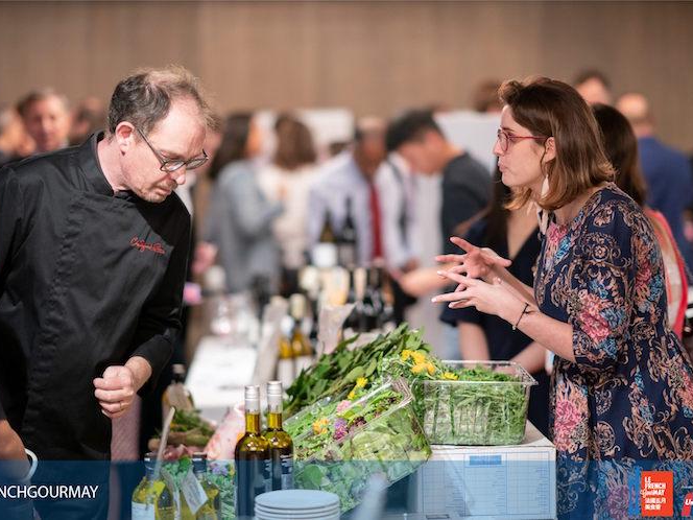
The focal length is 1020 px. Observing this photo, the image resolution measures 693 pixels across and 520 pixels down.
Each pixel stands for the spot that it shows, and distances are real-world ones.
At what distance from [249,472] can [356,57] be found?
923 cm

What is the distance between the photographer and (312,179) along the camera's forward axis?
720 centimetres

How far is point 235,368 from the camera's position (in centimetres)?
412

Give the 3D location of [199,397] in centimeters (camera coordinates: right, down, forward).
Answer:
(-51, 48, 357)

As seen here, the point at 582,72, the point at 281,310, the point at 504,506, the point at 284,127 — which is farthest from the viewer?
the point at 284,127

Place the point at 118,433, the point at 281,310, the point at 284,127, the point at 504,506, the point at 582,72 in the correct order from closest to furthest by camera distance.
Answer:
the point at 504,506 → the point at 118,433 → the point at 281,310 → the point at 582,72 → the point at 284,127

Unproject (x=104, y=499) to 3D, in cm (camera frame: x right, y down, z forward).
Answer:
(-54, 53, 227)

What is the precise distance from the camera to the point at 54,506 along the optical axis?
2.07m

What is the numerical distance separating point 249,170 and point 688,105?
6.03 m

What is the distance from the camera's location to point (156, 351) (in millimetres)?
2371

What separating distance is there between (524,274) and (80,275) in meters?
1.25

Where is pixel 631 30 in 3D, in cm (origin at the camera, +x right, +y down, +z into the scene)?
(302, -243, 1087)

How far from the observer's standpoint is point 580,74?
20.1ft

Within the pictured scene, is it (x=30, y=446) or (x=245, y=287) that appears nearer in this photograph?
(x=30, y=446)

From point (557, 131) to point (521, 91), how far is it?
140mm

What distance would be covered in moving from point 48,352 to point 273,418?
1.99ft

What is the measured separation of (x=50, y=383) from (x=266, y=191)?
4.95 meters

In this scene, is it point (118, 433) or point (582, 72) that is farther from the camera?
point (582, 72)

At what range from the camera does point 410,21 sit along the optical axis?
1068cm

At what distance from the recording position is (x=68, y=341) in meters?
2.23

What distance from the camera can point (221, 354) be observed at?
445 cm

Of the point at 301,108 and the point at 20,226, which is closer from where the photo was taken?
the point at 20,226

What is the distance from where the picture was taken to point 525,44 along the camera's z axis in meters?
10.9
